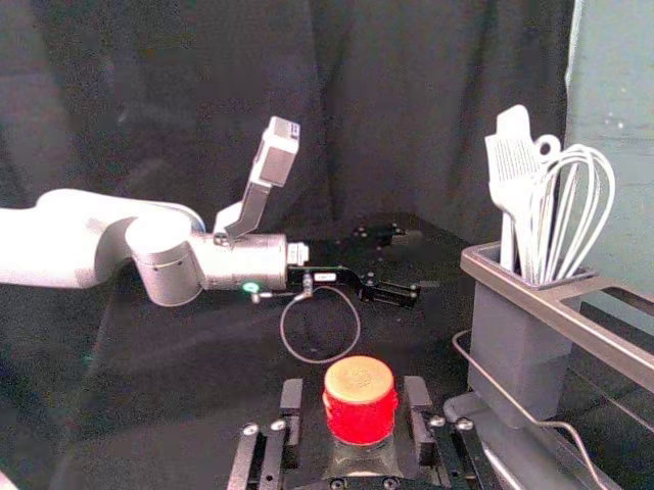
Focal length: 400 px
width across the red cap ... 1.2 inches
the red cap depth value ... 6.2 inches
